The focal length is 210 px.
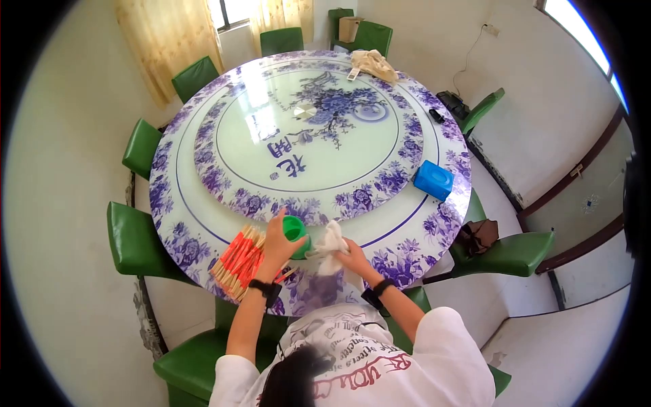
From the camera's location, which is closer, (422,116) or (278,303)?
(278,303)

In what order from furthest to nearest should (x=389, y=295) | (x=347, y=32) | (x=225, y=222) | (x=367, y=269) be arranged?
1. (x=347, y=32)
2. (x=225, y=222)
3. (x=367, y=269)
4. (x=389, y=295)

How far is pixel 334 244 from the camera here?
540 mm

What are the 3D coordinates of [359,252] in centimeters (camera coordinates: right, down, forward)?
(10.5, 12.7, 55.5)

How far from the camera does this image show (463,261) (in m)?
0.936

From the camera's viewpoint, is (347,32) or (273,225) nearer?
(273,225)

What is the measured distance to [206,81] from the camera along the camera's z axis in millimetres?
1192

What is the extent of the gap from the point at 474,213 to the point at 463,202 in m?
0.418

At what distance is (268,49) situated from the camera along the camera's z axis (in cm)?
135.0

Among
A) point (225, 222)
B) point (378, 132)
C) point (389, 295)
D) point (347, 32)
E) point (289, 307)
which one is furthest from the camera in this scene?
point (347, 32)

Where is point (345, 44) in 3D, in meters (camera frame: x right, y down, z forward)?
(0.282, -1.897, 1.903)

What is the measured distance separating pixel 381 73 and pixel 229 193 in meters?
1.059

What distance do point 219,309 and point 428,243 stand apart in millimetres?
956

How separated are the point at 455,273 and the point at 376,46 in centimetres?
202.7

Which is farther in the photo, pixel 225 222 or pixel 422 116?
pixel 422 116

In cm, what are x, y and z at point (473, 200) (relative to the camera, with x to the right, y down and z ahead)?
(95.4, -3.4, 105.0)

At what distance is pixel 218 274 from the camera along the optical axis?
24.43 inches

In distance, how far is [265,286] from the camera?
0.440 meters

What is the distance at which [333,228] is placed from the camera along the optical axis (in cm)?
55.8

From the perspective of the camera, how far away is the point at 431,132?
896mm

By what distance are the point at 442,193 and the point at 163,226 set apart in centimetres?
114.2

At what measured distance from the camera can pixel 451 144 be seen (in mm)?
875

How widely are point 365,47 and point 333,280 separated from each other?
202.9cm
